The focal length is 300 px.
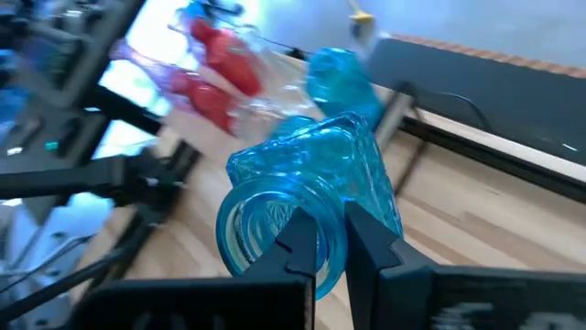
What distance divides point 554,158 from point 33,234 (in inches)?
138.40

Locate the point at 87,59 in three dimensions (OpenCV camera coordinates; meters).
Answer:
(-0.592, -0.297, 0.826)

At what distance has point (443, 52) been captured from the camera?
136.4cm

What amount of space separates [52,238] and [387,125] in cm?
298.0

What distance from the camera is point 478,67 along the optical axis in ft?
4.14

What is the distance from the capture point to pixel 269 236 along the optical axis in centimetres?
10.8

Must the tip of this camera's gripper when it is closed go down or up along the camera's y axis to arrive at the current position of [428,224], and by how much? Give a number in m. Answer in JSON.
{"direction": "down", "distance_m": 0.066}

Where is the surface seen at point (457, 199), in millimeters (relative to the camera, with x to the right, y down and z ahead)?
(223, 48, 415)

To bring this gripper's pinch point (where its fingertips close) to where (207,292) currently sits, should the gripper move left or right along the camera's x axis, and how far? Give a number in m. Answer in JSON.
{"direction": "left", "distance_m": 0.021}

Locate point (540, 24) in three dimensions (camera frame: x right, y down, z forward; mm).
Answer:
(999, -581, 1217)

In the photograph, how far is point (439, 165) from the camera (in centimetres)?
44.0

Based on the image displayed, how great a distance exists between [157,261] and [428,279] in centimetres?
71.4

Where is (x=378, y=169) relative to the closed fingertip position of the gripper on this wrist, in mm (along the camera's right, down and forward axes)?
(23, -17, 14)

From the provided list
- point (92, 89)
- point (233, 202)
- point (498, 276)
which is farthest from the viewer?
point (92, 89)

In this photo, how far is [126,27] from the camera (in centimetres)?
85.4

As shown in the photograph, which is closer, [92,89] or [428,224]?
[428,224]

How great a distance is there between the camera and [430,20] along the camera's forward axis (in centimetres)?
147.2

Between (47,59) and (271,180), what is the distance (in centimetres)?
110.4

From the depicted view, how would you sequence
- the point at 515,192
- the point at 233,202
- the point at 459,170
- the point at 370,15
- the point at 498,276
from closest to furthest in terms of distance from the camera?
1. the point at 498,276
2. the point at 233,202
3. the point at 515,192
4. the point at 459,170
5. the point at 370,15

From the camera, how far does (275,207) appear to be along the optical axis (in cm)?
10.4

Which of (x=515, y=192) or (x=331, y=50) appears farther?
(x=515, y=192)

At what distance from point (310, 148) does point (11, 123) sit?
1.51 meters

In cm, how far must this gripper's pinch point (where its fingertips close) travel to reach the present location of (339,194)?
0.9

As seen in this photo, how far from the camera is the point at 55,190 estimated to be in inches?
21.45

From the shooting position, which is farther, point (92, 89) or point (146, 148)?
point (92, 89)

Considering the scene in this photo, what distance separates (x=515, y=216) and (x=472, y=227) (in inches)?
2.03

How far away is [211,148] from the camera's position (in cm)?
46.8
